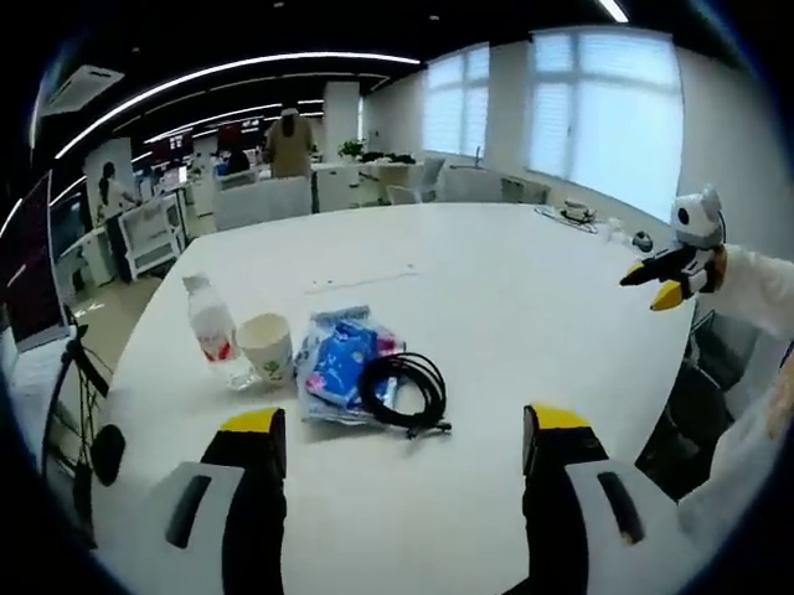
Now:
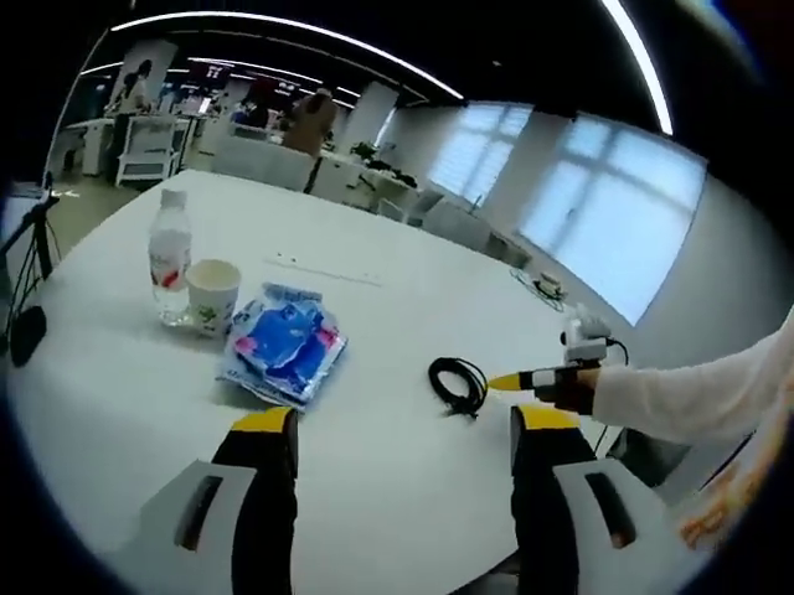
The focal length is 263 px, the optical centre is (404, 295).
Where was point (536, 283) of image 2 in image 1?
[563, 213]
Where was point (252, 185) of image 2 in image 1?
[261, 227]
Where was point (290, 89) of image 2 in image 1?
[256, 124]
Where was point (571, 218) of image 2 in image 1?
[571, 137]
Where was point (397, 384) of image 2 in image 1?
[466, 364]
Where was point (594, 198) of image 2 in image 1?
[585, 110]
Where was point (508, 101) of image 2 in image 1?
[462, 47]
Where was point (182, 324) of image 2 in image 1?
[252, 383]
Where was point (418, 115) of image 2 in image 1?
[387, 95]
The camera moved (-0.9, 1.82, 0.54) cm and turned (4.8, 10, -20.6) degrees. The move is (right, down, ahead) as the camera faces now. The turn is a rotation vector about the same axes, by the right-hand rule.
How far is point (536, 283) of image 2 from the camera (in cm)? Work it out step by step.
Same point in image 1: (563, 213)
Lens distortion: too large to triangulate
Depth: about 148.2 cm
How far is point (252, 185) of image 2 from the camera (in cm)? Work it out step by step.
Same point in image 1: (261, 227)
Lens distortion: too large to triangulate
Depth: about 80.8 cm
